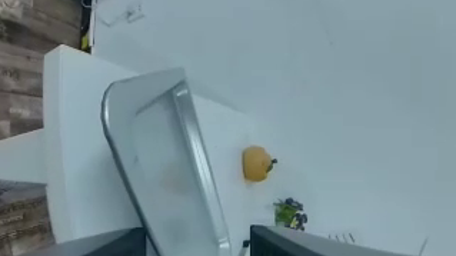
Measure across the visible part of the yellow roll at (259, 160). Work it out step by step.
Actual size ≈ 9.7 cm
Edge pixels: (259, 146), (259, 182)
Size in the image = 182 - 146 = 36 px
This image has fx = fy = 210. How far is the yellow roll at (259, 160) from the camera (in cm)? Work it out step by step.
Distance from the camera = focal length × actual size / size in the image = 210 × 9.7 / 36 = 56.6 cm
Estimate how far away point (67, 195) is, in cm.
12.0
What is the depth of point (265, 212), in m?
0.60
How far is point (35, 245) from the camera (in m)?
0.63
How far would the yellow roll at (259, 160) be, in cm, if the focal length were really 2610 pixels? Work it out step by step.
Distance from the camera = focal length × actual size / size in the image = 2610 × 9.7 / 36 = 703.2 cm
